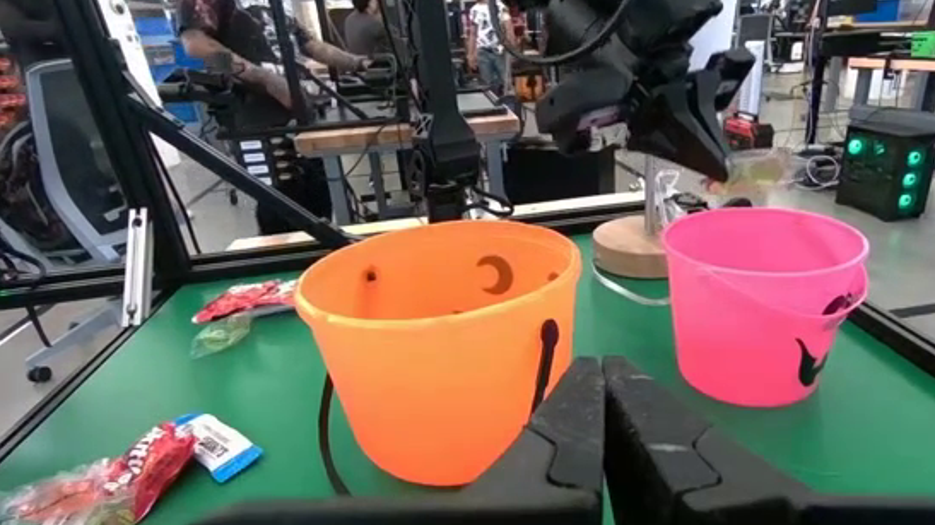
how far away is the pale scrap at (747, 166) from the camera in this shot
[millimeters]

401 mm

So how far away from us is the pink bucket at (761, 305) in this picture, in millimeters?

364 mm

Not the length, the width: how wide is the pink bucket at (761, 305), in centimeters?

12.4 cm

